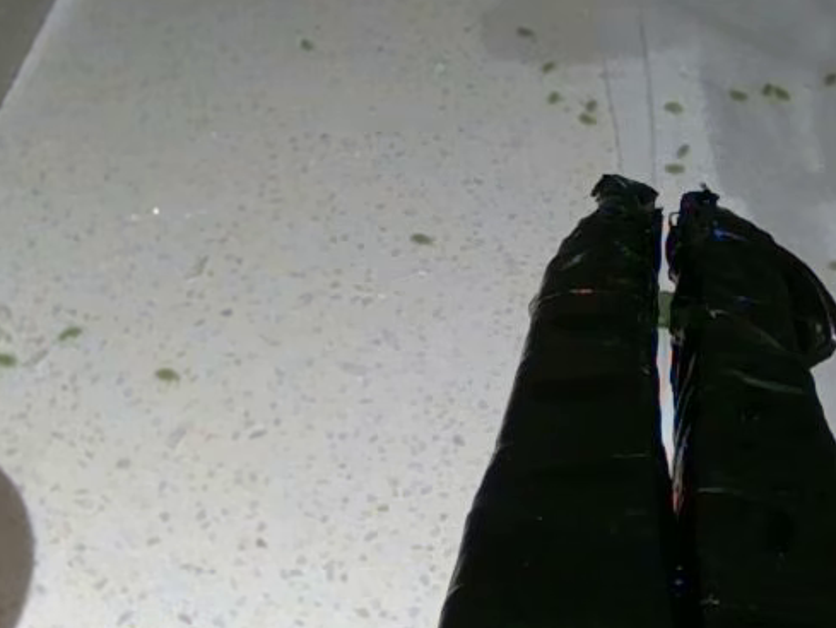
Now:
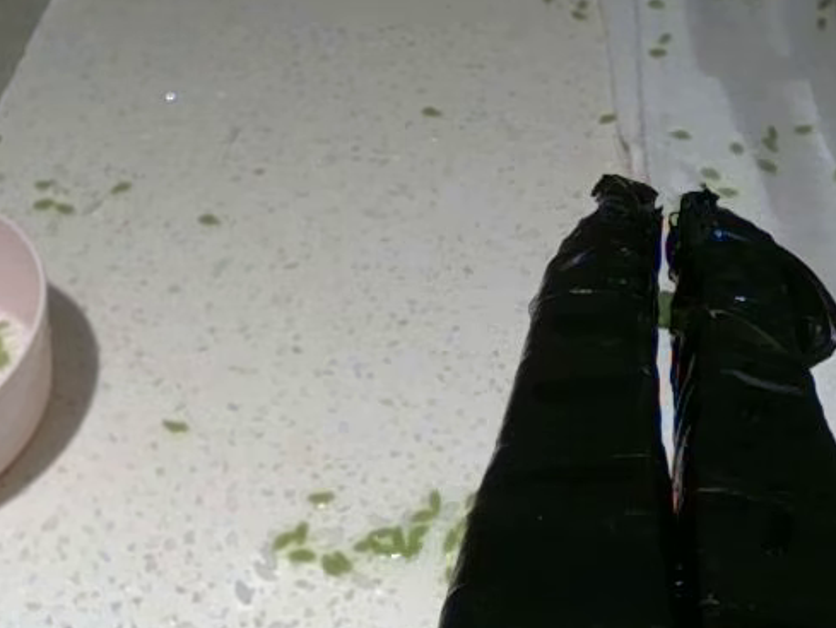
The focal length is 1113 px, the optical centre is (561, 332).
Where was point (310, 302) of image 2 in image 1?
[278, 481]
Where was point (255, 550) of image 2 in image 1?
out of view
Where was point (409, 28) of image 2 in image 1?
[399, 134]
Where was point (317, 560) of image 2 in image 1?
out of view
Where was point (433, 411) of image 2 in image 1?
[415, 625]
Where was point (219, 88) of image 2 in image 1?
[186, 208]
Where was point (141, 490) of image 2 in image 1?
out of view
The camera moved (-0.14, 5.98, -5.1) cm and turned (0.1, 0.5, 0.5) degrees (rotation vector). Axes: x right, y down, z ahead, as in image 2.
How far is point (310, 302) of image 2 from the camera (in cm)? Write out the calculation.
Match in image 1: (278, 481)
Lens distortion: small
Corrected for the turn = (278, 481) rotated by (-0.1, -0.5, -0.5) degrees = (269, 486)
Shift in y = 486 - 302 = 184 px
Pixels from centre = 486 - 332 = 154 px
Depth = (focal length · move down - pixels from centre · move ahead) / shift = (1113 · 5.98 - 154 · (-5.1)) / 184 = (6655.74 - (-785.4)) / 184 = 7441.14 / 184 = 40.4 cm
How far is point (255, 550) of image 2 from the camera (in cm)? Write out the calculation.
Match in image 1: out of view, so can't triangulate
Estimated depth ≈ 33.9 cm
